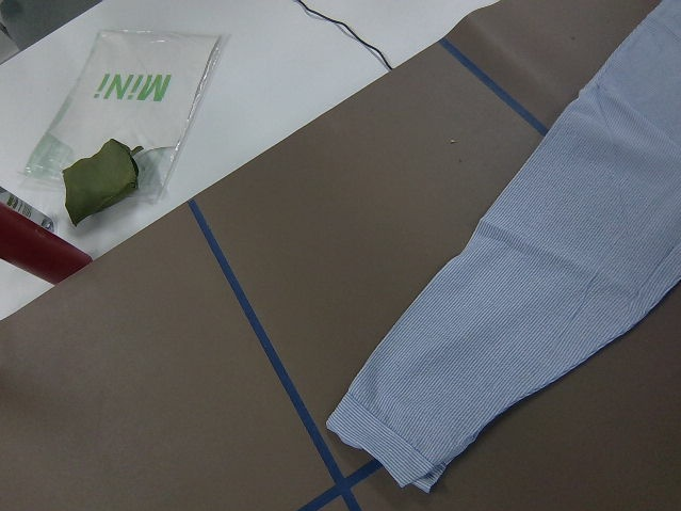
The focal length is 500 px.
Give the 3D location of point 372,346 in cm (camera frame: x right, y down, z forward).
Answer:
(3.4, 9.5, 51.9)

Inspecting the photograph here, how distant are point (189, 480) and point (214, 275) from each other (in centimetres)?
22.5

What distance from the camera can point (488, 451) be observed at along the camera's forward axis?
45.5 centimetres

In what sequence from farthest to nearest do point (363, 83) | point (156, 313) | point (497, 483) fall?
point (363, 83) → point (156, 313) → point (497, 483)

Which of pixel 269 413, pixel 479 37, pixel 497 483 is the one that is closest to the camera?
pixel 497 483

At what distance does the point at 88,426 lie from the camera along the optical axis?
551mm

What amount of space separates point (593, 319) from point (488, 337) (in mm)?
101

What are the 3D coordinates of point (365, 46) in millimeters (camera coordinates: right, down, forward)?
(41, -353, 839)

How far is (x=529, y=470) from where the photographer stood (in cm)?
44.1

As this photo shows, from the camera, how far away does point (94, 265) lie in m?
0.64

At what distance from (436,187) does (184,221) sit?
31.9cm

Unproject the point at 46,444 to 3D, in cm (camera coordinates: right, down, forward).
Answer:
(-33.0, 21.2, 55.3)

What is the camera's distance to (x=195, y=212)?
0.64m

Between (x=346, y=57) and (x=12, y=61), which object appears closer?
(x=346, y=57)

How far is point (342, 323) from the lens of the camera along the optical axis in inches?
21.12

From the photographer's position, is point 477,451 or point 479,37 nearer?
point 477,451

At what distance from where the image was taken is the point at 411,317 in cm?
51.9

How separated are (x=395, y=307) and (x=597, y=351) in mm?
197

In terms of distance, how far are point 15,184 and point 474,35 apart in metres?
0.81

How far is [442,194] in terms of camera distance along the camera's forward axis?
1.881 ft

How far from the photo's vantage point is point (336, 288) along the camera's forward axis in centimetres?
55.4

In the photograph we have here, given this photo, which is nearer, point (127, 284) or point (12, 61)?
point (127, 284)

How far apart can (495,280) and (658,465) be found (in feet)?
0.70
